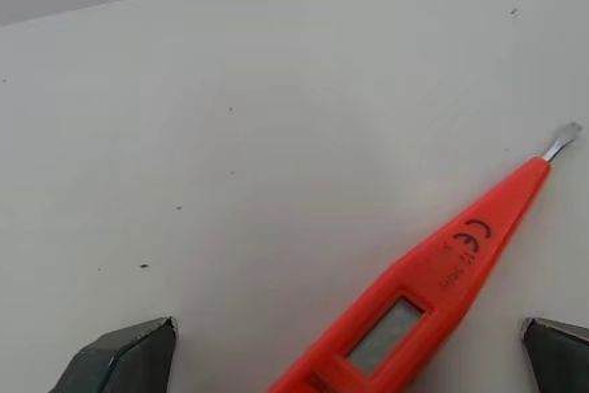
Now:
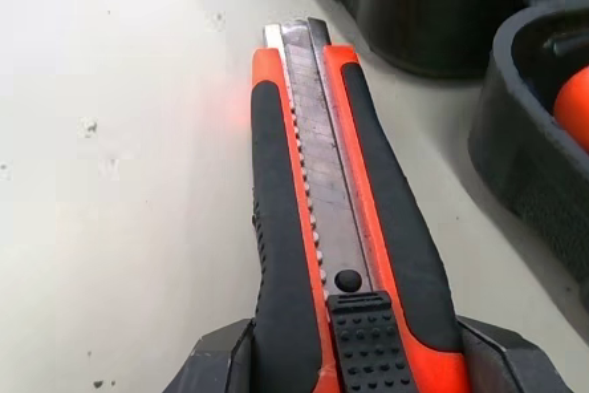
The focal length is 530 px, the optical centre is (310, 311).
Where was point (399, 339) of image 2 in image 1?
moved
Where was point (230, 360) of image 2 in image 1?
on the gripper
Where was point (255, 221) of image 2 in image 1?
moved
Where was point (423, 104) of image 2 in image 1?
out of view
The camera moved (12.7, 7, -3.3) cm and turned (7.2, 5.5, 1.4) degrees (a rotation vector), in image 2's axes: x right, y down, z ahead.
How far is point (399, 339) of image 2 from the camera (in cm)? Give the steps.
Same point in image 1: it moved, so can't triangulate
Depth by eye ≈ 8.6 cm
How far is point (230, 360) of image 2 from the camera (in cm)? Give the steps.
Same point in image 1: it moves with the camera, so can't triangulate
Depth by eye ≈ 7.5 cm
